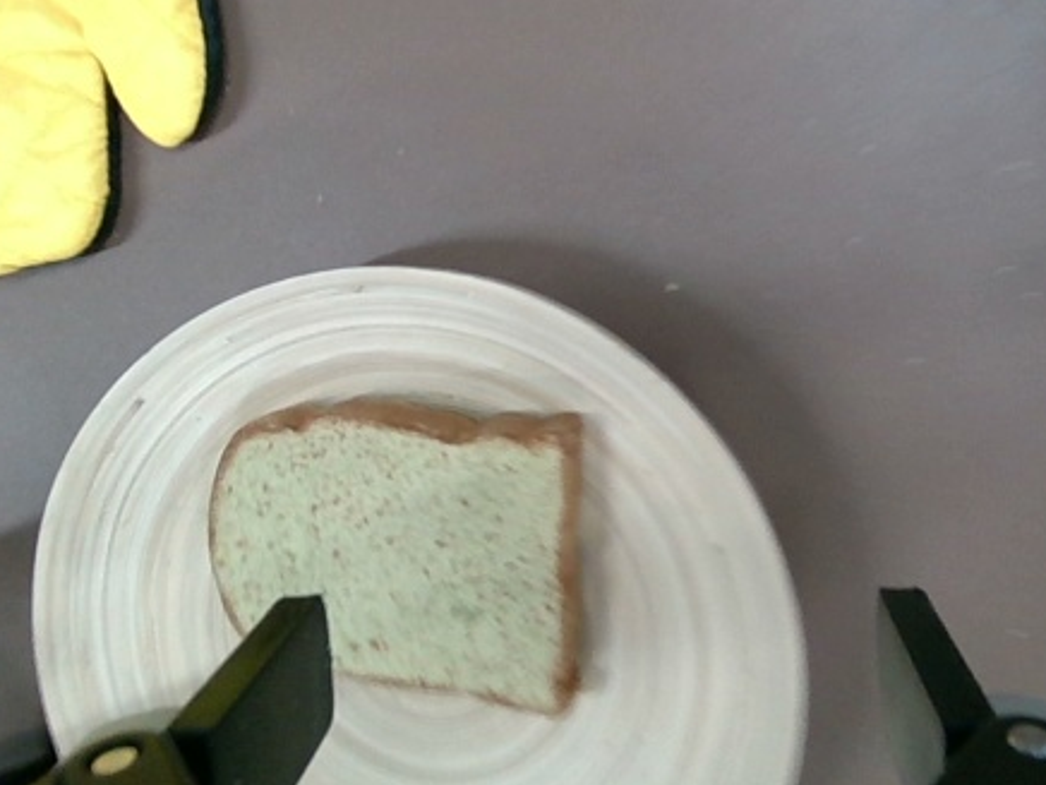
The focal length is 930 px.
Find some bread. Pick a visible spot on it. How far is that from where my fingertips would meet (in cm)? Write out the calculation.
Where the fingertips would meet: at (604, 608), depth ≈ 16.4 cm
Bread: at (428, 519), depth ≈ 34.7 cm
Forward = object depth - fingertip depth = 34.7 - 16.4 = 18.3 cm
Right of the fingertips ≈ -7.8 cm
Down from the fingertips ≈ 3.4 cm
Straight-line distance = √(forward² + right² + down²) = √(18.3² + (-7.8)² + 3.4²) = 20.2 cm
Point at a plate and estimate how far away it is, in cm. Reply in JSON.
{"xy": [677, 745], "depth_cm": 35.2}
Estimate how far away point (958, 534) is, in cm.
35.1
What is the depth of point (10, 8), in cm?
37.3
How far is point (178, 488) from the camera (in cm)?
36.1
